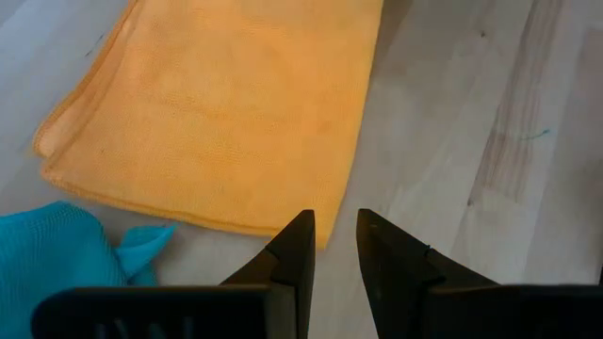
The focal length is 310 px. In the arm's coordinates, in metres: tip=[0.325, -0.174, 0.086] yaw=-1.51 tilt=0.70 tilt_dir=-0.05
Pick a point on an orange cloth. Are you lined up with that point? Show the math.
Orange cloth: pixel (200, 135)
Spot straight below the gripper: (307, 251)
Gap right in the picture ≈ -0.077 m
Gap up in the picture ≈ 0.080 m
Picture right, in the arm's axes = (cos(yaw), sin(yaw)) = (cos(-1.51), sin(-1.51)) = (0.061, -0.998)
Picture up, in the arm's axes = (-sin(yaw), cos(yaw)) = (0.998, 0.061)
Move = gap right × picture right + gap up × picture up = -0.077 × (0.061, -0.998) + 0.080 × (0.998, 0.061) = (0.075, 0.082) m
New position = tip + move = (0.325, -0.174) + (0.075, 0.082) = (0.400, -0.092) m
Distance to move = √(0.075² + 0.082²) = 0.111 m
Lined up (within 0.02 m)? 0.111 ≥ 0.02, so no
